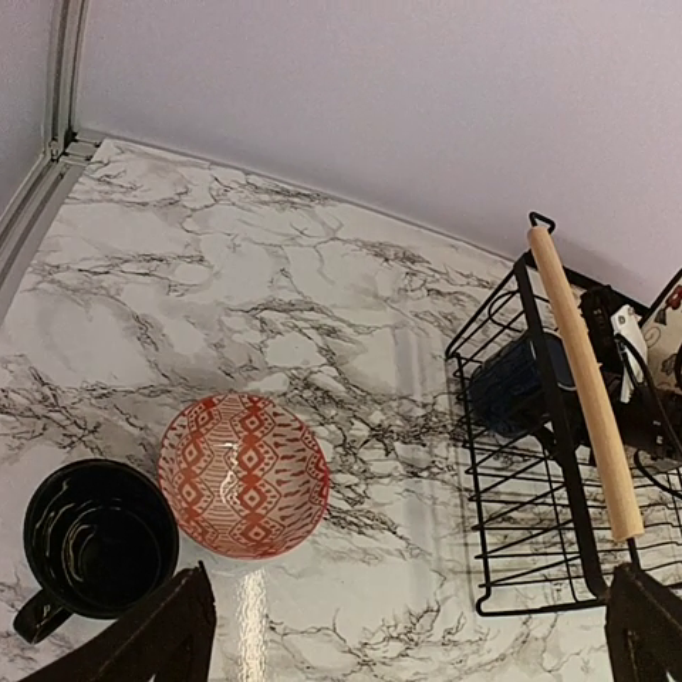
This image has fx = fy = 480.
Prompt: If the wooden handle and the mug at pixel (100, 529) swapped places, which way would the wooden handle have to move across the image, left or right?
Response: Left.

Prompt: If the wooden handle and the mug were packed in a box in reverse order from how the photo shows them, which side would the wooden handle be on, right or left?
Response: Left.

